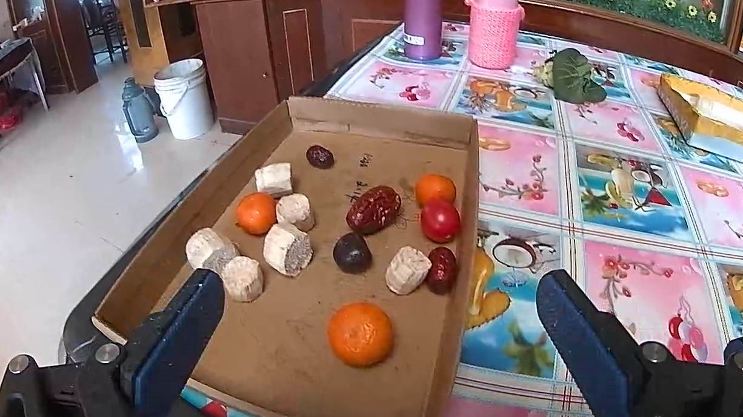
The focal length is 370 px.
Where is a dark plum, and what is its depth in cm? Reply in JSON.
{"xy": [353, 254], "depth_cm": 23.8}
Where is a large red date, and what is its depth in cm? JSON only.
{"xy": [373, 209], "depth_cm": 26.9}
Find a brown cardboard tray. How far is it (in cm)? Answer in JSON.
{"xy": [447, 129], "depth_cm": 36.5}
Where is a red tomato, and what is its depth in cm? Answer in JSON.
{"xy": [440, 221], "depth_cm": 25.8}
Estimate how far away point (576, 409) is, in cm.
15.7
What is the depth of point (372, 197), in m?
0.273
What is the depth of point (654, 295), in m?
0.213
